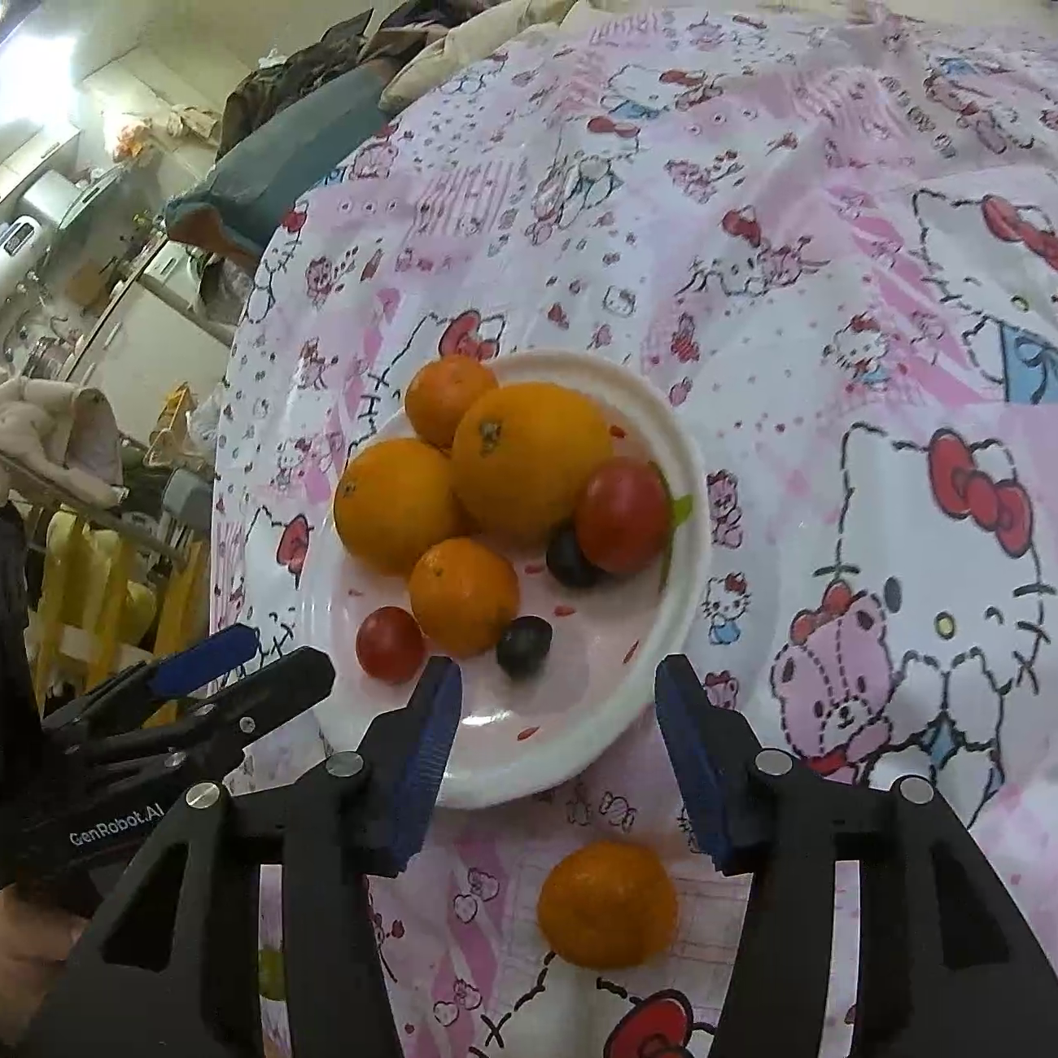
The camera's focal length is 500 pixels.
Q: gripper aperture needed for the dark grape? Round it. Tell me briefly.
A: About 2 cm.
Q: Can you tell how far the mandarin is from the camera? Round it. Tell me briefly.
A: Roughly 11 cm.
Q: What's the camera's distance to the dark grape? Round it. Tell me briefly.
A: About 17 cm from the camera.
